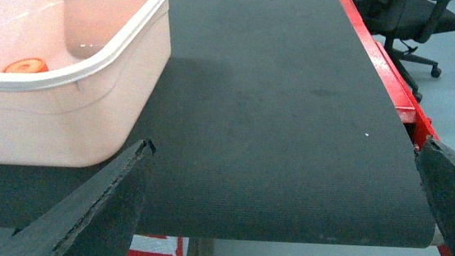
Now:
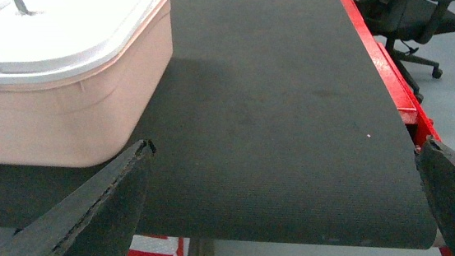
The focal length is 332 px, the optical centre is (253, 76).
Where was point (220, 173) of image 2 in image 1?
[219, 172]
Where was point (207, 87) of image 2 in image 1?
[206, 87]
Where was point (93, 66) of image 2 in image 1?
[90, 65]
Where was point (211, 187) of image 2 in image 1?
[210, 186]
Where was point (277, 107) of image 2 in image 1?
[276, 106]
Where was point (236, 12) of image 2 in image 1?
[235, 12]
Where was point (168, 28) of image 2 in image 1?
[166, 27]
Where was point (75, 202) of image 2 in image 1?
on the gripper
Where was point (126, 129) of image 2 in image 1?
[124, 129]
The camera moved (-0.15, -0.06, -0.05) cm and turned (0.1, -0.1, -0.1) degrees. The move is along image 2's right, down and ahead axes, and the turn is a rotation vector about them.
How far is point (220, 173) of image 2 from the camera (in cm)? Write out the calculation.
In image 1: (219, 172)
Lens distortion: small
Corrected for the turn = (219, 172) rotated by (-0.1, 0.1, 0.1) degrees = (219, 173)
Disparity in x = 219 − 220 = -1 px, too small to triangulate
Estimated depth ≈ 38.3 cm
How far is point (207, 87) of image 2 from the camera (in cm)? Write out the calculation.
In image 1: (206, 87)
Lens distortion: small
Corrected for the turn = (206, 87) rotated by (-0.1, 0.1, 0.1) degrees = (207, 87)
Disparity in x = 207 − 207 = 0 px, too small to triangulate
Estimated depth ≈ 52.3 cm
